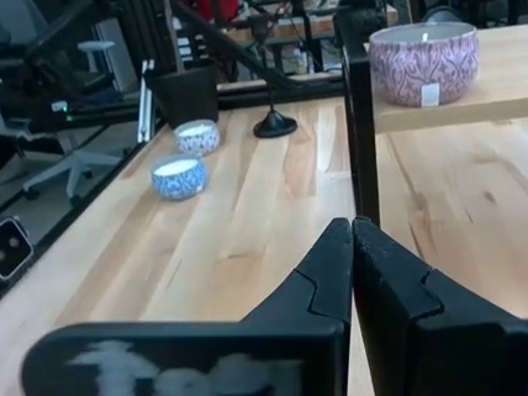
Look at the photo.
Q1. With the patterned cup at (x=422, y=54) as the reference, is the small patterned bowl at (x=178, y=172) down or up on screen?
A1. Down.

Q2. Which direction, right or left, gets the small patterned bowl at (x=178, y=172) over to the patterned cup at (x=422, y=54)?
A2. Right.

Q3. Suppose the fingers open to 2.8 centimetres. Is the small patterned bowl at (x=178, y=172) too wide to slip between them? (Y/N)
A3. Y.

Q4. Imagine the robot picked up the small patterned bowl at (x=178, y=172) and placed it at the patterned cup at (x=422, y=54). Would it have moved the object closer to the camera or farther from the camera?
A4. Closer.

